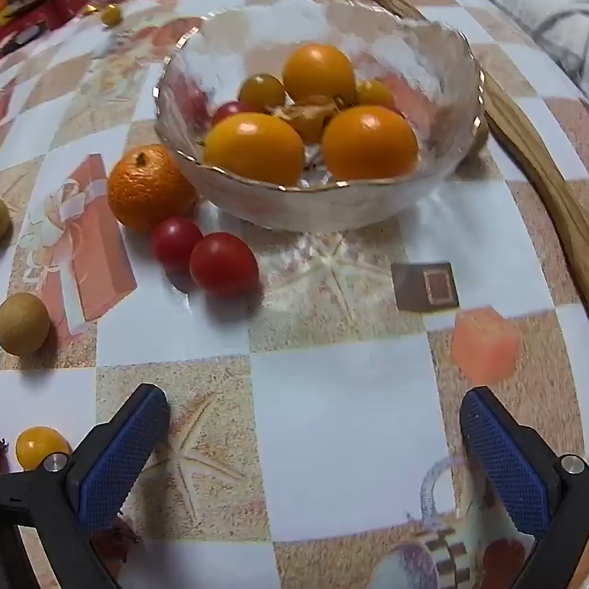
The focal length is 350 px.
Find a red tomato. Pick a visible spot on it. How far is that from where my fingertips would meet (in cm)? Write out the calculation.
Where the fingertips would meet: at (311, 378), depth: about 13.1 cm
Red tomato: at (224, 266), depth: about 11.1 cm
Forward = object depth - fingertip depth = 11.1 - 13.1 = -2.0 cm
Right of the fingertips: about -2.8 cm
Down from the fingertips: about -4.1 cm
Total distance = sqrt(forward^2 + right^2 + down^2) = sqrt((-2.0)^2 + (-2.8)^2 + (-4.1)^2) = 5.4 cm
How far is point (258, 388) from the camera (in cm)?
11.4
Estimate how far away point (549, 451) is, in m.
0.066
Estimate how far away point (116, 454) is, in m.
0.072
